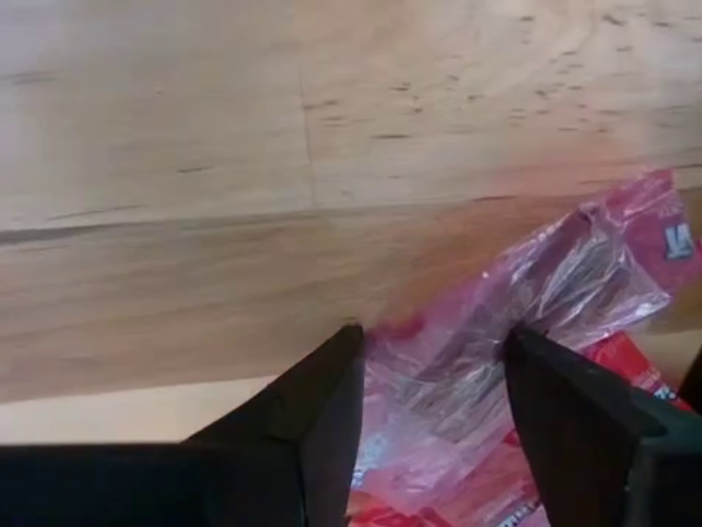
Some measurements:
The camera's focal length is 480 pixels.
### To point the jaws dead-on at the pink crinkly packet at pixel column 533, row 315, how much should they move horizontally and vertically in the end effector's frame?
right 0.020 metres, up 0.008 metres

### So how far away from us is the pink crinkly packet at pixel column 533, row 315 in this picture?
0.106 metres

